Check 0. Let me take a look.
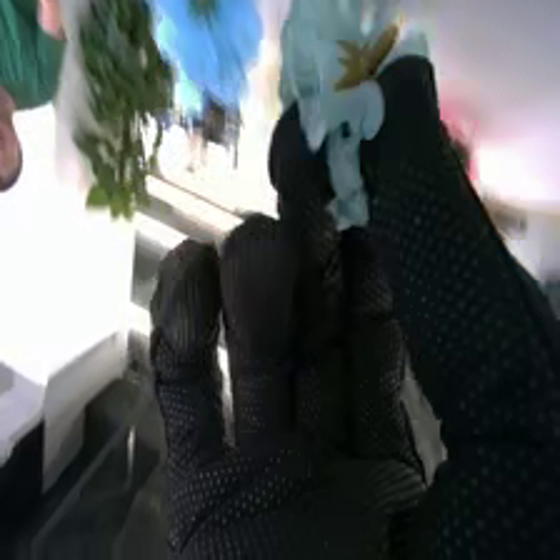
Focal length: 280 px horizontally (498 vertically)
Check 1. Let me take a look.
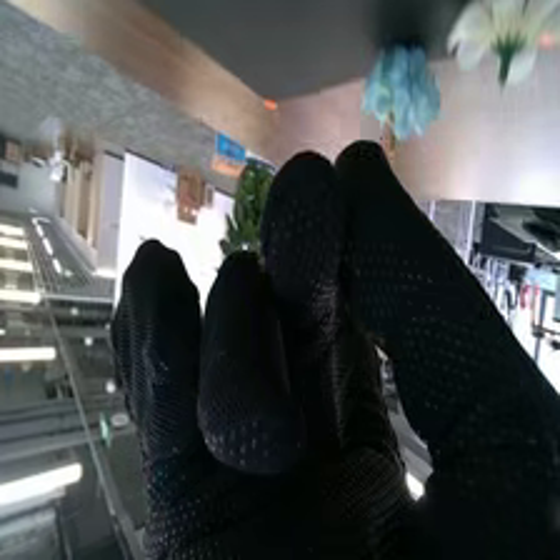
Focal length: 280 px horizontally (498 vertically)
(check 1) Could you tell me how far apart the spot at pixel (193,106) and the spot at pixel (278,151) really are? About 0.12 m
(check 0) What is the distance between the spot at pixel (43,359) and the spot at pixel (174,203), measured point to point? About 1.61 m
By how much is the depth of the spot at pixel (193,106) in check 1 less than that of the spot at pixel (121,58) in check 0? 2.00 m
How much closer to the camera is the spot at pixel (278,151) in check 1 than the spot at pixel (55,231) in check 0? 2.06 m
